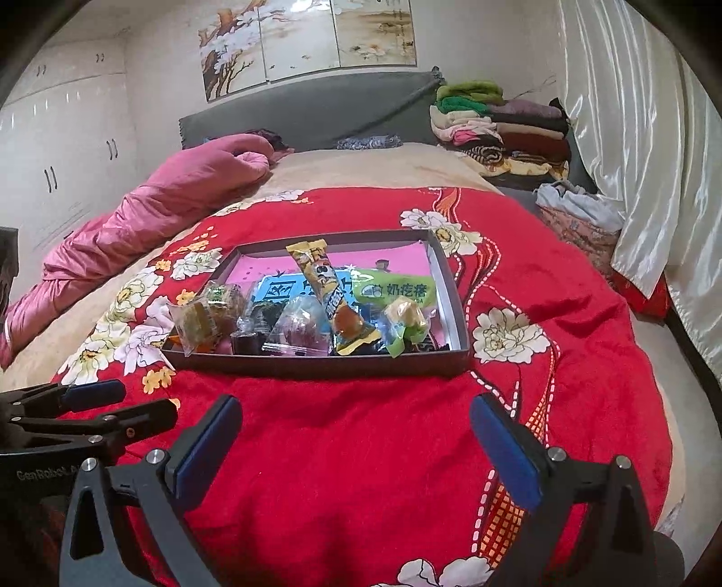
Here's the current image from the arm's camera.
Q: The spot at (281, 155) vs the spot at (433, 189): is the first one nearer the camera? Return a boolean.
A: false
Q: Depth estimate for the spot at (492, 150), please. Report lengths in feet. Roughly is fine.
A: 4 feet
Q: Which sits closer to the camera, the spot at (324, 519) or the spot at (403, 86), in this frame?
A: the spot at (324, 519)
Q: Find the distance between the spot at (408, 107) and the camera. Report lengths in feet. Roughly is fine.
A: 5 feet
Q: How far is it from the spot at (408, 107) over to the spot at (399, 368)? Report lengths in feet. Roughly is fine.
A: 7 feet
